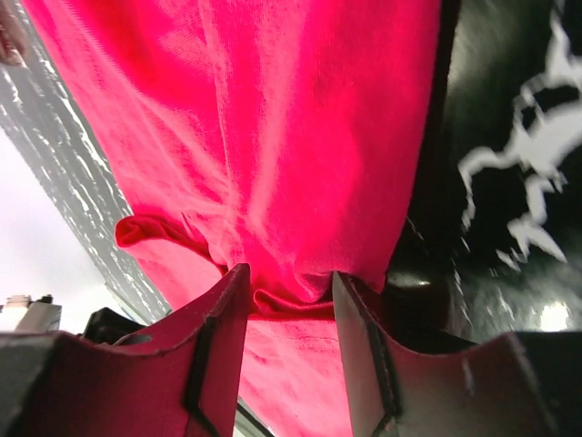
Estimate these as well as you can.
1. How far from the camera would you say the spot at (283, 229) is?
128 millimetres
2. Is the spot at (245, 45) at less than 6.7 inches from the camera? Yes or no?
yes
